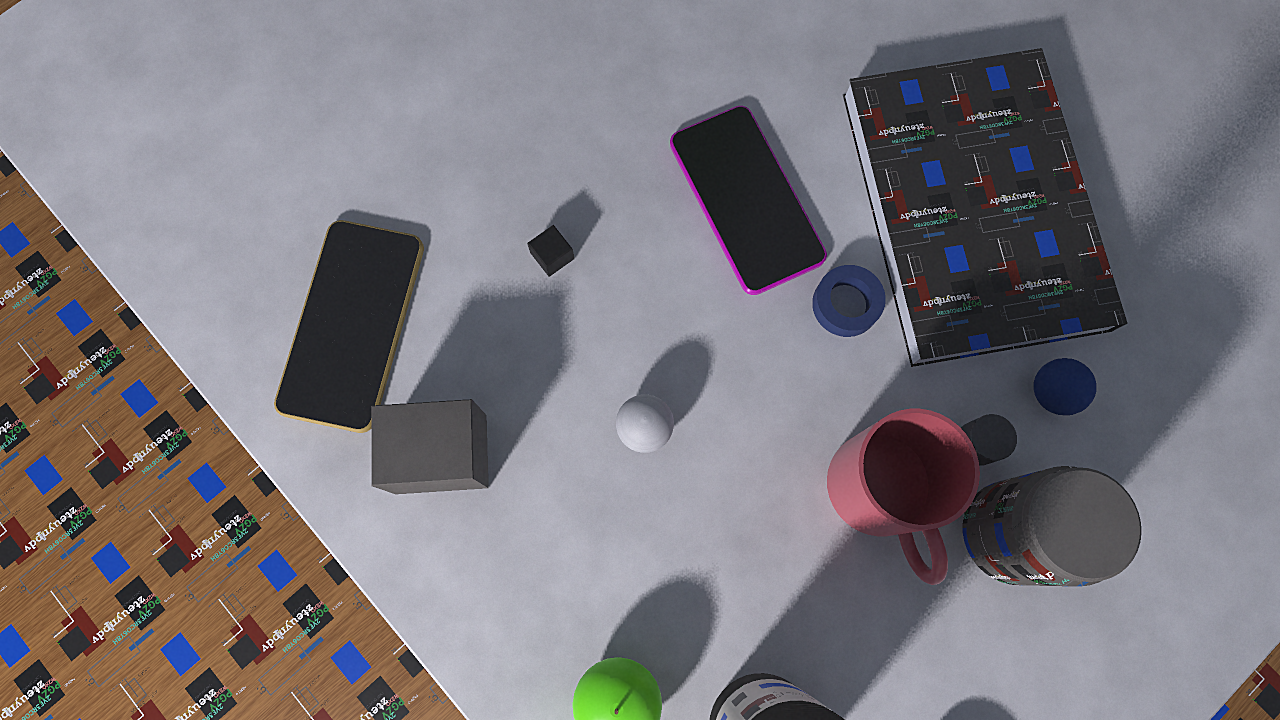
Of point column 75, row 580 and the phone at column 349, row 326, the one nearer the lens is the phone at column 349, row 326.
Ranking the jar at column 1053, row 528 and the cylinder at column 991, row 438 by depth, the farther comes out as the cylinder.
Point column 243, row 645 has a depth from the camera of 131.1 cm.
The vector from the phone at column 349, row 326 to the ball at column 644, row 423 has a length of 24.3 cm.
